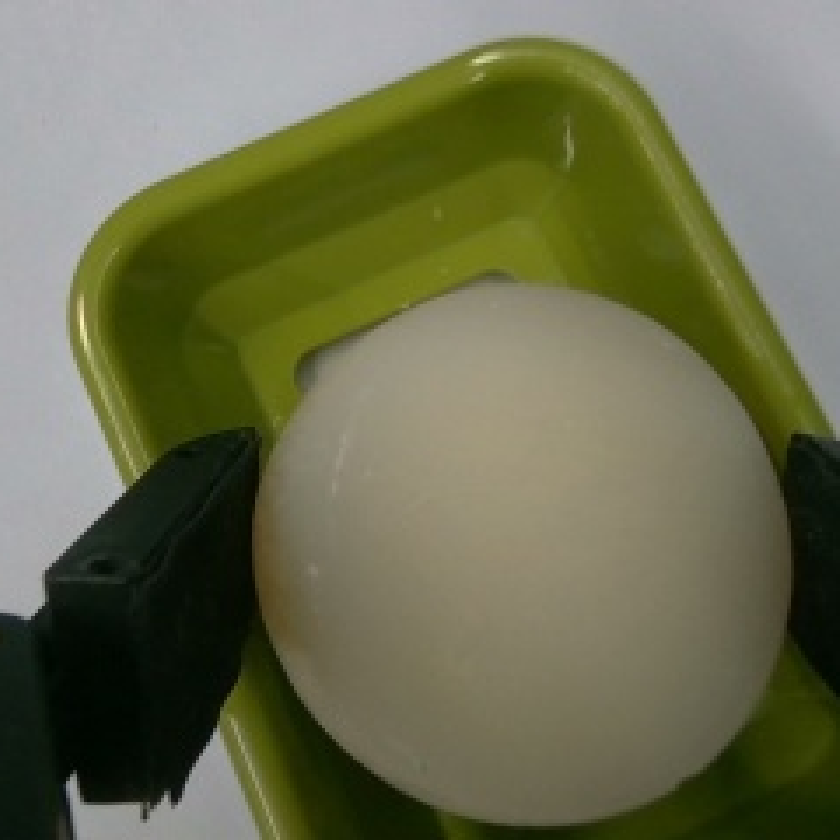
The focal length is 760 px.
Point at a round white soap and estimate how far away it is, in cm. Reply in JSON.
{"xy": [523, 533], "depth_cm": 7.4}
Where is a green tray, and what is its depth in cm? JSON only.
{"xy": [502, 166], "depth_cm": 12.8}
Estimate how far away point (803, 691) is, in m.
0.113
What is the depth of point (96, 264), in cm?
10.8
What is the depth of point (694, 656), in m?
0.073
